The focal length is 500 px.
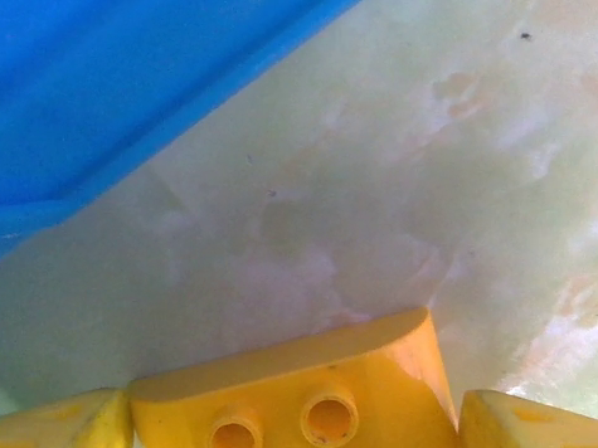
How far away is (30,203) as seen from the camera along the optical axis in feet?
0.22

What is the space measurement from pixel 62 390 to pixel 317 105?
8.1 cm

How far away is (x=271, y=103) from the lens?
0.328ft

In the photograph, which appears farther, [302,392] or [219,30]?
[302,392]

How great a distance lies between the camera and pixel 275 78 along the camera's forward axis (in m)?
0.10

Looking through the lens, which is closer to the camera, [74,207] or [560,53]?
[74,207]

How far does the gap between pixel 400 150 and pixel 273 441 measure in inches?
2.36

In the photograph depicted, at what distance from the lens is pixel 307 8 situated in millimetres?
72

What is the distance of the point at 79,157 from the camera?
2.61 inches

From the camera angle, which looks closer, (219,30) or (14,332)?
(219,30)

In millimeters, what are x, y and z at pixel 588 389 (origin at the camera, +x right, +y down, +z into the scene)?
(60, 34, 103)

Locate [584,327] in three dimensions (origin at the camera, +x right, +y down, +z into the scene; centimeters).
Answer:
(5.9, 2.1, 10.2)

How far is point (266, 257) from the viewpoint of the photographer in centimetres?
10.2

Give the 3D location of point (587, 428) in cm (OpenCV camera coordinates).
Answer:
(4.3, 3.1, 7.4)

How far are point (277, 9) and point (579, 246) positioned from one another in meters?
0.08

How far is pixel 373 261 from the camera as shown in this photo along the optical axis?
10.2 cm

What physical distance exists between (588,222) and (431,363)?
1.76 inches

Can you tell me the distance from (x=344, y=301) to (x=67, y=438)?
0.183 feet

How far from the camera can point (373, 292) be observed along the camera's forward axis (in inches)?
4.01

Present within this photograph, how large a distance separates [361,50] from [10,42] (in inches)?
2.74

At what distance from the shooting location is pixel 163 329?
0.10m
